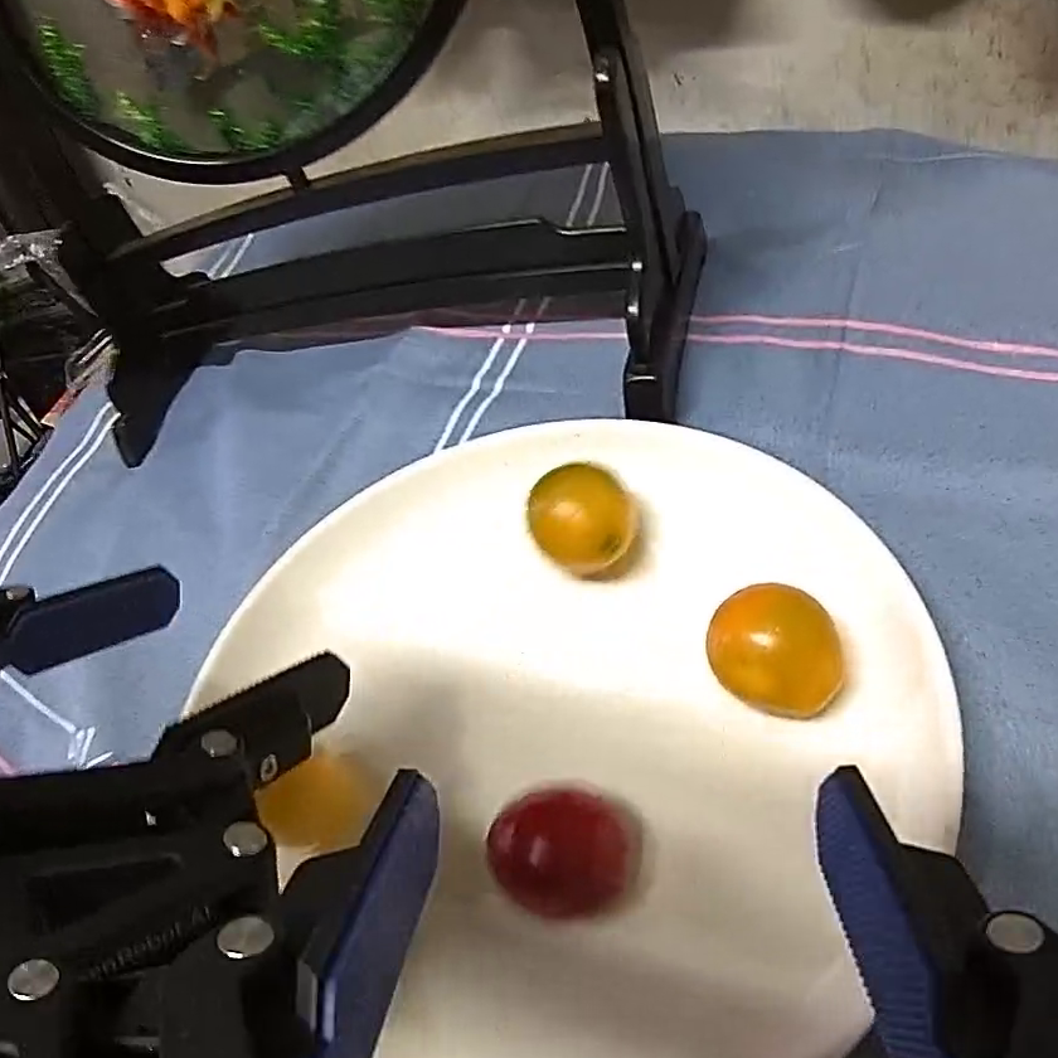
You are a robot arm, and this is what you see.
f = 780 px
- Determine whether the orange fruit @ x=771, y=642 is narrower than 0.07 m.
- yes
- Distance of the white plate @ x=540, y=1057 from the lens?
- 18.7 cm
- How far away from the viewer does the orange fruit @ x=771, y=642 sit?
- 21.5 cm
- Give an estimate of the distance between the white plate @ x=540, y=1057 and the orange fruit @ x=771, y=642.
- 13.5 cm
